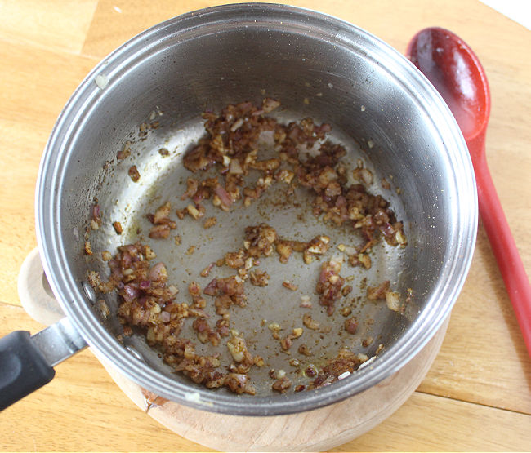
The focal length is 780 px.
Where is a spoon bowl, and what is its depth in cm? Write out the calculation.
Pixel: (454, 77)
Opposite edges: (425, 28), (485, 128)
Size in the image = sqrt((485 - 425)^2 + (128 - 28)^2) = 117 px
Real size: about 7.3 cm
Depth = focal length * real size / size in the image = 780 * 7.3 / 117 = 48.7 cm
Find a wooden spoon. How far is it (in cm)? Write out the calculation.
Pixel: (472, 125)
Opposite edges: (438, 27), (528, 353)
Size in the image = sqrt((528 - 438)^2 + (353 - 27)^2) = 338 px
Real size: about 21.0 cm
Depth = focal length * real size / size in the image = 780 * 21.0 / 338 = 48.5 cm
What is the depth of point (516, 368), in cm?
47.2
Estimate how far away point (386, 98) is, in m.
0.454
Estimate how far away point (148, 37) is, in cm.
43.2
